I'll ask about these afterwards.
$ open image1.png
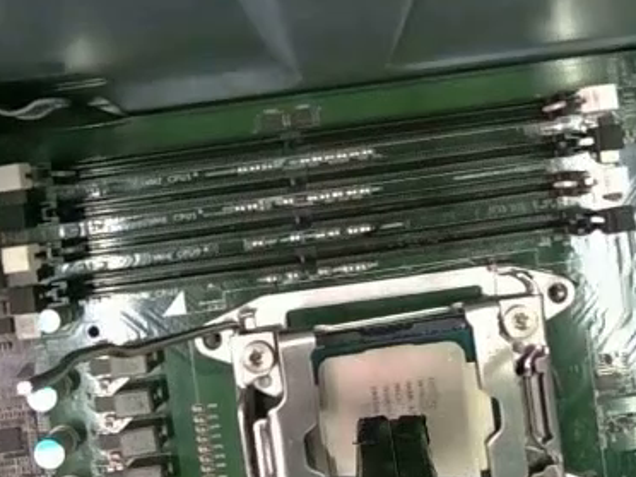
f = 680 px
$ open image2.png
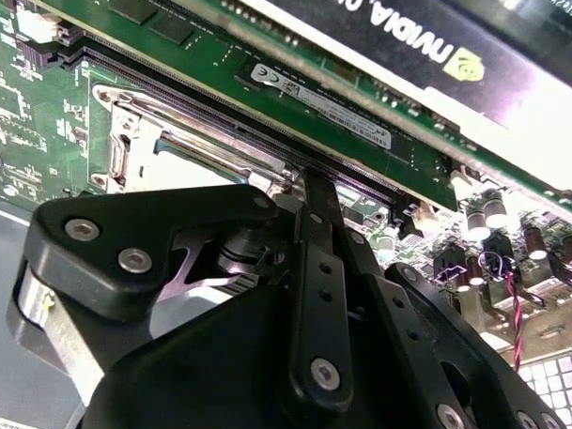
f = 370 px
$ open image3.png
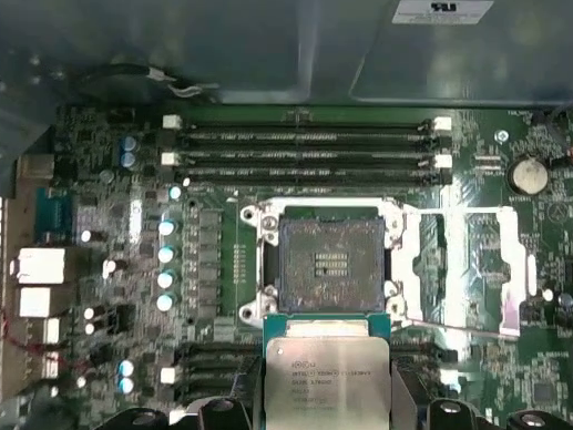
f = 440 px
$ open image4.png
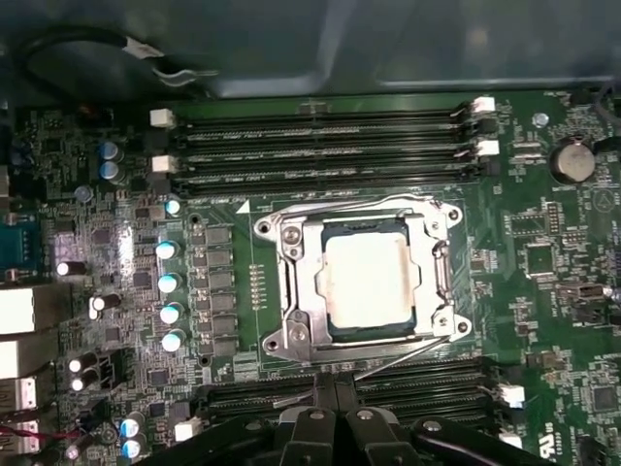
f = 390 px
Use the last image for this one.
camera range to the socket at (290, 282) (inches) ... 7.1
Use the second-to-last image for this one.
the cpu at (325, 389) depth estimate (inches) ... 6.0
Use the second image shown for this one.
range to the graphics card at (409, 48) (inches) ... 1.8
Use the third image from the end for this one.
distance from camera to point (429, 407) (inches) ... 2.6
